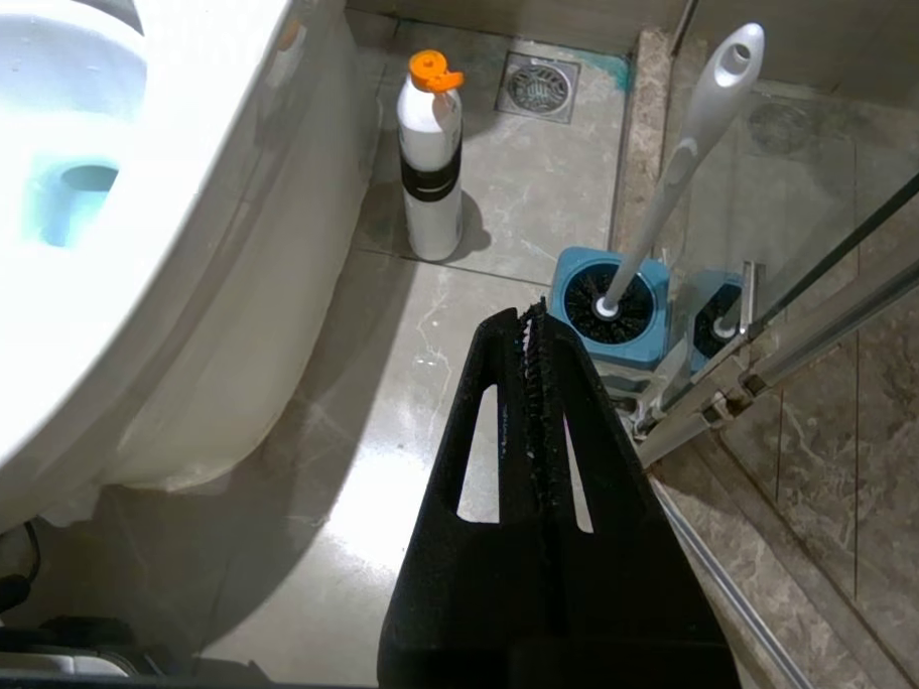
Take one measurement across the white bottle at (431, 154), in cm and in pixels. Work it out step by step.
Real size ≈ 5.5 cm
Edge pixels: (400, 154), (459, 155)
Size in the image = sqrt((459 - 400)^2 + (155 - 154)^2) = 59 px
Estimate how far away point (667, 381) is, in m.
0.54
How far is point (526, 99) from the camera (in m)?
0.84
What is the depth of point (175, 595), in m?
0.64
